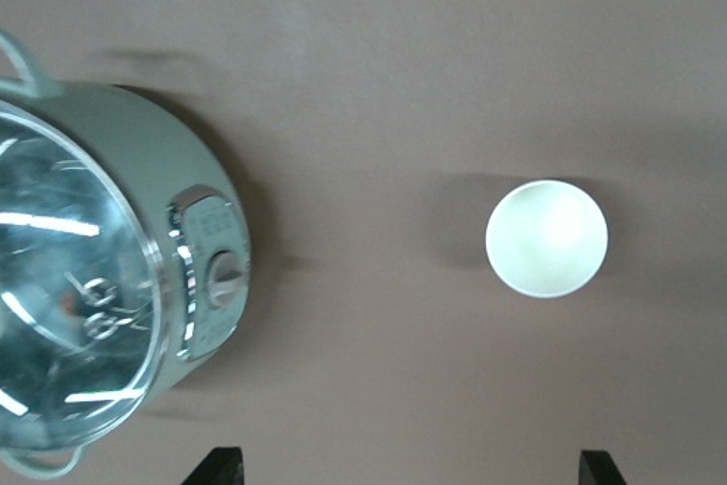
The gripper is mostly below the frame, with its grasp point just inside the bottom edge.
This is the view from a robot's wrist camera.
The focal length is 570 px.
In the end effector frame, the vertical misalignment between the approach axis and the steel pot located at (134, 172) is 10.2 centimetres up.
The steel pot located at (134, 172) lies at roughly 34.7 centimetres from the camera.
Compared with the jaws, the steel pot located at (134, 172) is off to the left.
